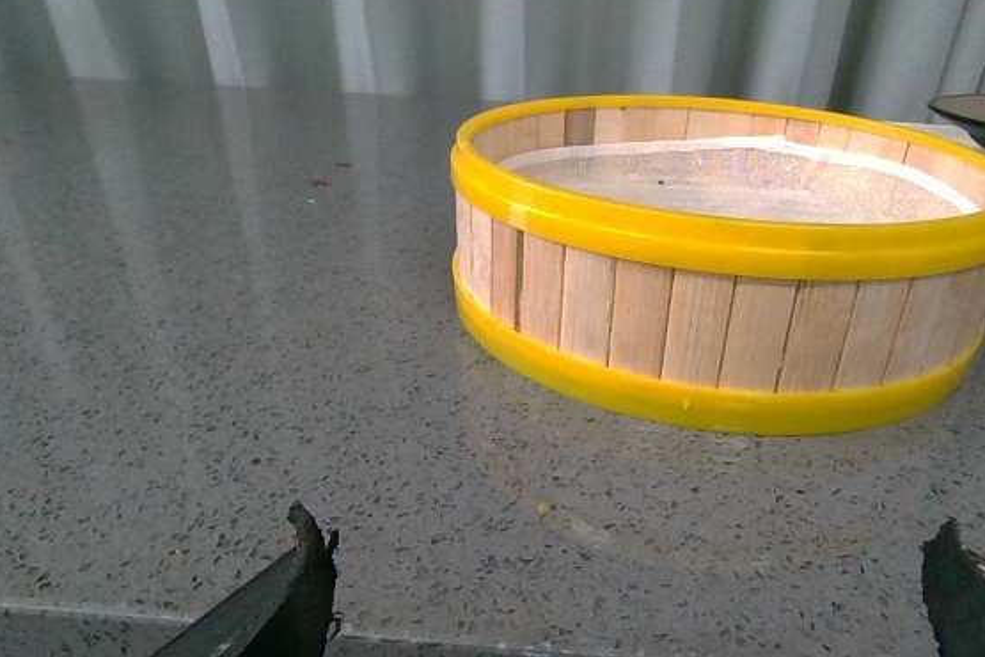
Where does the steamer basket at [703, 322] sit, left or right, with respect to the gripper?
Right
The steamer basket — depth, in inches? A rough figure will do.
8 inches
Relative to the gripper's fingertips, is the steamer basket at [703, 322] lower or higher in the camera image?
Higher
